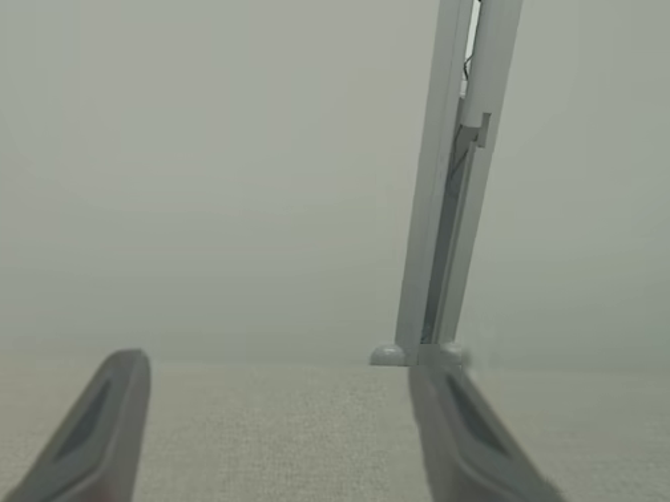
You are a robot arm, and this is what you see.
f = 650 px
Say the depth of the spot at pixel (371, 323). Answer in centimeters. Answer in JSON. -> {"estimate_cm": 70.5}
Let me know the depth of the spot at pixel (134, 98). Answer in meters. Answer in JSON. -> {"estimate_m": 0.600}
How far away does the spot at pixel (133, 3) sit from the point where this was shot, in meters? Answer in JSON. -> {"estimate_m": 0.569}
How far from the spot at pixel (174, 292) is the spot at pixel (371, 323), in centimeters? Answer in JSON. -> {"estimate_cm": 21.2}
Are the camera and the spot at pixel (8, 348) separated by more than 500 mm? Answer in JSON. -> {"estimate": true}
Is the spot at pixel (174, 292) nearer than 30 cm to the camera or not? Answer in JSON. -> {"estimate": false}
